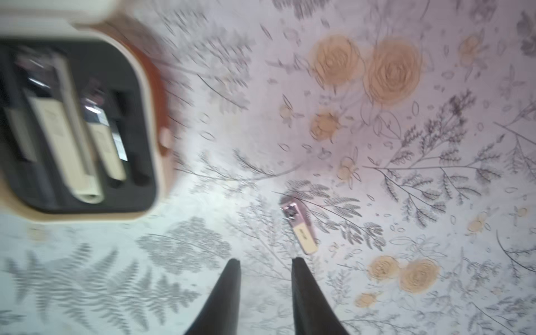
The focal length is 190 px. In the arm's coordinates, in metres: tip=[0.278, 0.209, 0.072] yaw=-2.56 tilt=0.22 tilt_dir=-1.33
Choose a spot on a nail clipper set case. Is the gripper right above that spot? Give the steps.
Nail clipper set case: at (86, 154)
Where the gripper would land: (260, 211)
Gap right in the picture ~ -0.112 m
Gap up in the picture ~ 0.048 m
Picture right, in the arm's axes = (cos(yaw), sin(yaw)) = (cos(-2.56), sin(-2.56)) = (-0.836, -0.549)
Picture up, in the arm's axes = (-sin(yaw), cos(yaw)) = (0.549, -0.836)
Move = gap right * picture right + gap up * picture up = -0.112 * (-0.836, -0.549) + 0.048 * (0.549, -0.836) = (0.120, 0.021) m
Target = tip + move = (0.278, 0.209) + (0.120, 0.021) = (0.398, 0.230) m
Length of the move = sqrt(0.120**2 + 0.021**2) = 0.122 m
Lined up (within 0.02 m)? 0.122 >= 0.02, so no
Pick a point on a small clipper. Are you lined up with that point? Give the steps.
Small clipper: at (294, 214)
Where the gripper would land: (260, 211)
Gap right in the picture ~ 0.027 m
Gap up in the picture ~ 0.000 m
Picture right, in the arm's axes = (cos(yaw), sin(yaw)) = (cos(-2.56), sin(-2.56)) = (-0.836, -0.549)
Picture up, in the arm's axes = (-sin(yaw), cos(yaw)) = (0.549, -0.836)
Move = gap right * picture right + gap up * picture up = 0.027 * (-0.836, -0.549) + 0.000 * (0.549, -0.836) = (-0.023, -0.015) m
Target = tip + move = (0.278, 0.209) + (-0.023, -0.015) = (0.255, 0.194) m
Length of the move = sqrt((-0.023)**2 + (-0.015)**2) = 0.027 m
Lined up (within 0.02 m)? 0.027 >= 0.02, so no
